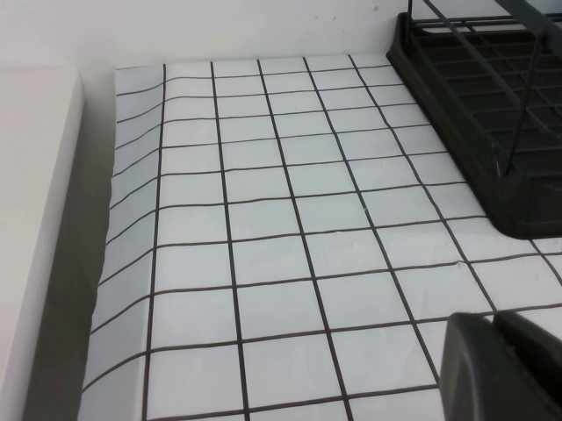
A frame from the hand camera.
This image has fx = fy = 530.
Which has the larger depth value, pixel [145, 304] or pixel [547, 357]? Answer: pixel [145, 304]
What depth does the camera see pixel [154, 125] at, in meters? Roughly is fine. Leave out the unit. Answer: 0.45
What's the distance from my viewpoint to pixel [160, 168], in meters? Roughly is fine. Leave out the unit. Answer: 0.40
